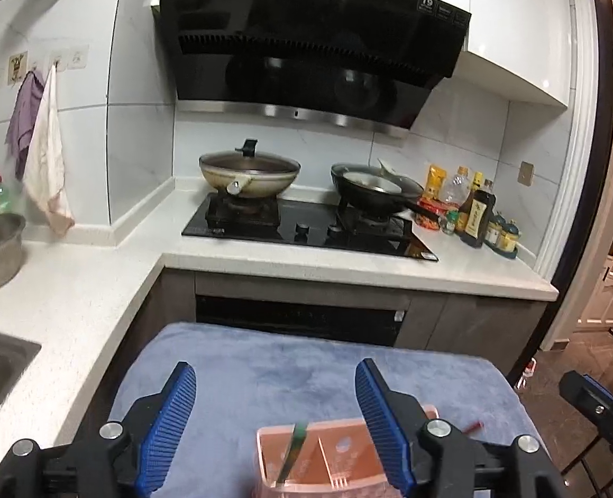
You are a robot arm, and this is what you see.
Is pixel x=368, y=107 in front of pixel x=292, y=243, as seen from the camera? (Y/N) N.
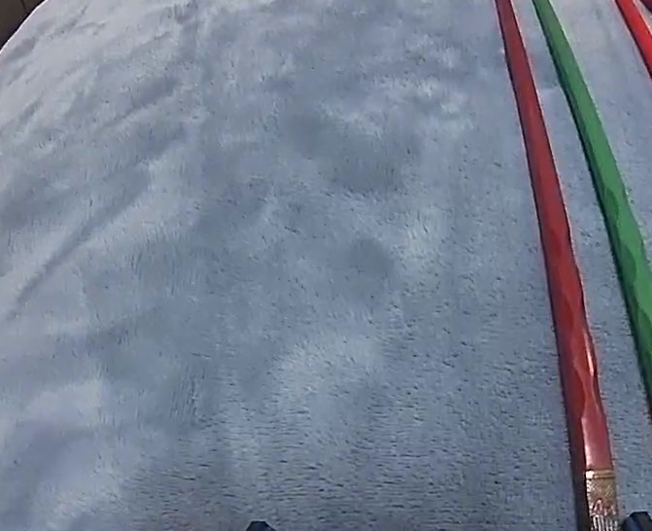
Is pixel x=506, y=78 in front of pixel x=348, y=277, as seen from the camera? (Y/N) N.
